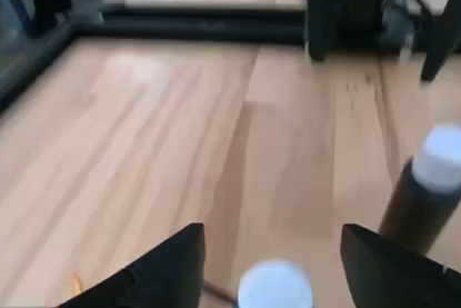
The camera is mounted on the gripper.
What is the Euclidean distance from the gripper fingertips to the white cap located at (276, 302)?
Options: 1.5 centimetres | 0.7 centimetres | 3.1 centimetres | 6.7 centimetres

3.1 centimetres

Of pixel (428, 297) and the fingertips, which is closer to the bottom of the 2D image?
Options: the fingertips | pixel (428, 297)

pixel (428, 297)

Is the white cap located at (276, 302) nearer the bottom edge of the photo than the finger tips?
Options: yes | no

yes

